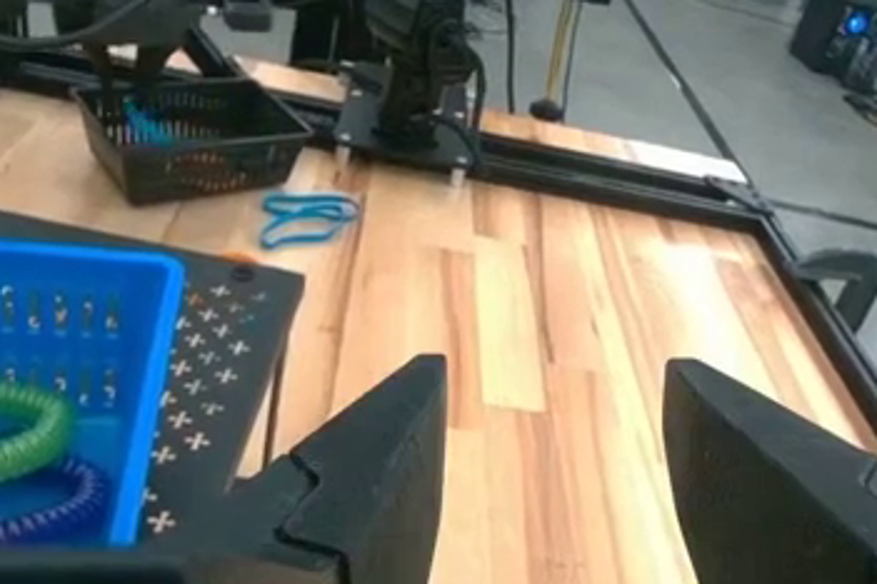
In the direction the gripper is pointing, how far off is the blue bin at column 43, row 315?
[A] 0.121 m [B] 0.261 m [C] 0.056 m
[A]
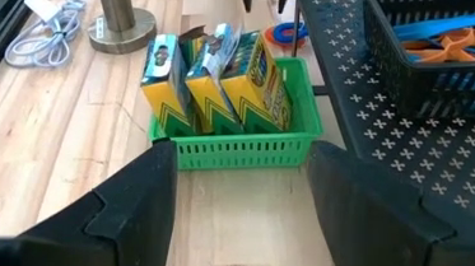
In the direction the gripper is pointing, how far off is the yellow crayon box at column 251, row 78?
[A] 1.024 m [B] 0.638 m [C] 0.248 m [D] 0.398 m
[C]
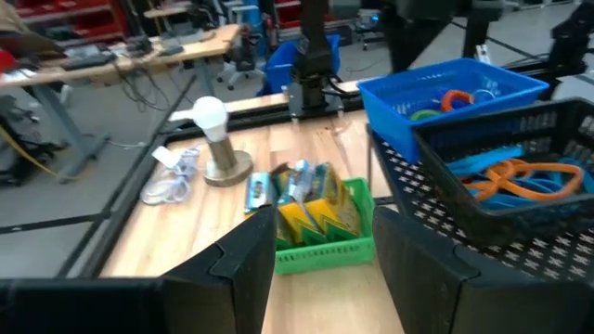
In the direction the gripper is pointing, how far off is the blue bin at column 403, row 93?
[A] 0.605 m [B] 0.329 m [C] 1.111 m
[B]
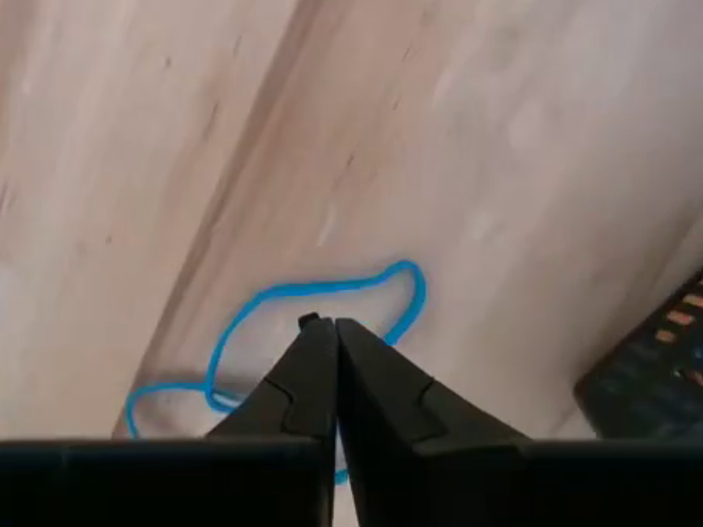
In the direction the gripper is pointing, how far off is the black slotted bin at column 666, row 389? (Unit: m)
0.019 m
